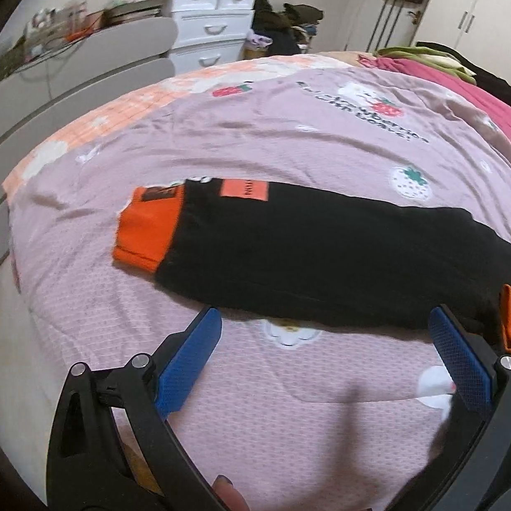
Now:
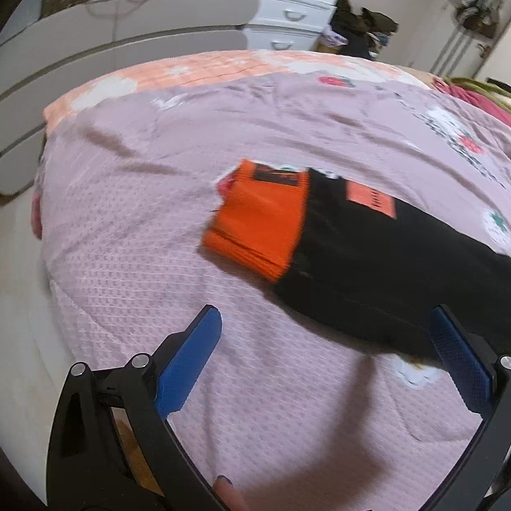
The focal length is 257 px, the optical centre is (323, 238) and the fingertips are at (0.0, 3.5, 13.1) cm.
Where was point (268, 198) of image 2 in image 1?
[151, 213]
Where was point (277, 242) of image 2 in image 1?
[156, 244]
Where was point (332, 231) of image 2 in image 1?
[202, 226]
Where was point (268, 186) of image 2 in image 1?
[152, 203]
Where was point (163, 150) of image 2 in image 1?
[85, 197]
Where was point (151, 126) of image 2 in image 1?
[76, 180]
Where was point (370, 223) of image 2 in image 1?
[243, 210]
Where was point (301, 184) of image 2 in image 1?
[178, 195]
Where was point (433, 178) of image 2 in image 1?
[326, 152]
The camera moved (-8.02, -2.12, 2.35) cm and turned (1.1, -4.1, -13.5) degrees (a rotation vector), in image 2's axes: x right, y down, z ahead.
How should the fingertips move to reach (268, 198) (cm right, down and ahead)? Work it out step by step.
Match in image 1: (151, 213)
Lens distortion: too large to triangulate
Depth ≈ 15.3 cm
Right of the camera = (x − centre x) × depth / focal length = (268 − 323) × 15.3 / 257 = -3.3 cm
Down from the camera = (y − centre y) × depth / focal length = (198 − 238) × 15.3 / 257 = -2.4 cm
Offset = (right, down, depth) − fingertips = (-3.3, -2.4, 15.3) − (0.0, 3.5, 13.1) = (-3.3, -5.9, 2.2) cm
Is that point where the fingertips would close? no
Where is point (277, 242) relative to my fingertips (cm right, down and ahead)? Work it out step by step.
Match in image 1: (156, 244)
Lens distortion: too large to triangulate
Depth ≈ 14.0 cm
Right of the camera = (x − centre x) × depth / focal length = (277 − 323) × 14.0 / 257 = -2.5 cm
Down from the camera = (y − centre y) × depth / focal length = (242 − 238) × 14.0 / 257 = 0.2 cm
Offset = (right, down, depth) − fingertips = (-2.5, 0.2, 14.0) − (0.0, 3.5, 13.1) = (-2.5, -3.3, 0.9) cm
Is that point where the fingertips would close? no
